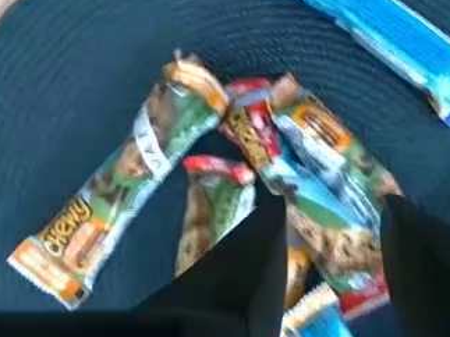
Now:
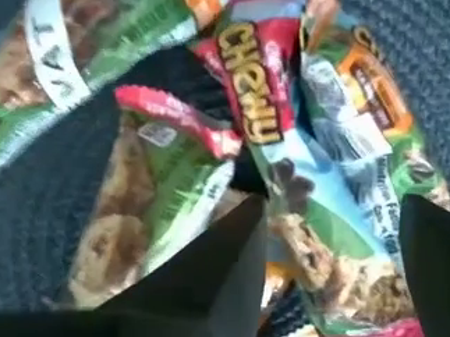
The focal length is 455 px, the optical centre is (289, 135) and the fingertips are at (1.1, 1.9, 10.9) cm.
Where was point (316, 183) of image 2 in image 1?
[299, 185]
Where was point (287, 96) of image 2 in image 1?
[272, 141]
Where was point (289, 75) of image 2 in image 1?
[271, 129]
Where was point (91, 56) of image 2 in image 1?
[167, 143]
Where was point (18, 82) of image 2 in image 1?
[135, 164]
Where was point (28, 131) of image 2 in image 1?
[142, 193]
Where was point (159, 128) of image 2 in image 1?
[209, 177]
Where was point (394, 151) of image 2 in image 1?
[347, 159]
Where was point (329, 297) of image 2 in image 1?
[326, 256]
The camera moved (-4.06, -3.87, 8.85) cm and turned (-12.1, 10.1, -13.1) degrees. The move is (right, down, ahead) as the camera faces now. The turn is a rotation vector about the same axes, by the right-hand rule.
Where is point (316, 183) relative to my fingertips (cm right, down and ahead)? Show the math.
In image 1: (299, 185)
Lens distortion: small
With the camera's turn undone = (299, 185) rotated by (12.1, -10.1, 13.1) degrees = (218, 81)
Shift in y = 81 − 183 = -102 px
Pixels from centre = 81 − 135 = -54 px
Depth = (focal length × move down − pixels from centre × move ahead) / shift = (455 × (-3.87) − (-54) × 8.85) / (-102) = (-1760.85 − (-477.9)) / (-102) = -1282.95 / (-102) = 12.6 cm
Right of the camera = (x − centre x) × depth / focal length = (316 − 289) × 12.6 / 455 = 0.7 cm
Down from the camera = (y − centre y) × depth / focal length = (183 − 135) × 12.6 / 455 = 1.3 cm
From the fingertips = (right, down, depth) − fingertips = (0.7, 1.3, 12.6) − (1.1, 1.9, 10.9) = (-0.4, -0.6, 1.7) cm
Between the fingers? no
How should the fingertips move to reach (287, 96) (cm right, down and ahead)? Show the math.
In image 1: (272, 141)
Lens distortion: small
With the camera's turn undone = (272, 141) rotated by (12.1, -10.1, 13.1) degrees = (200, 30)
Shift in x = 200 − 287 = -87 px
Pixels from centre = 200 − 289 = -89 px
Depth = (focal length × move right − pixels from centre × move ahead) / shift = (455 × (-4.06) − (-89) × 8.85) / (-87) = (-1847.3 − (-787.65)) / (-87) = -1059.65 / (-87) = 12.2 cm
Right of the camera = (x − centre x) × depth / focal length = (287 − 289) × 12.2 / 455 = -0.1 cm
Down from the camera = (y − centre y) × depth / focal length = (96 − 135) × 12.2 / 455 = -1.0 cm
From the fingertips = (right, down, depth) − fingertips = (-0.1, -1.0, 12.2) − (1.1, 1.9, 10.9) = (-1.2, -2.9, 1.3) cm
Between the fingers? no
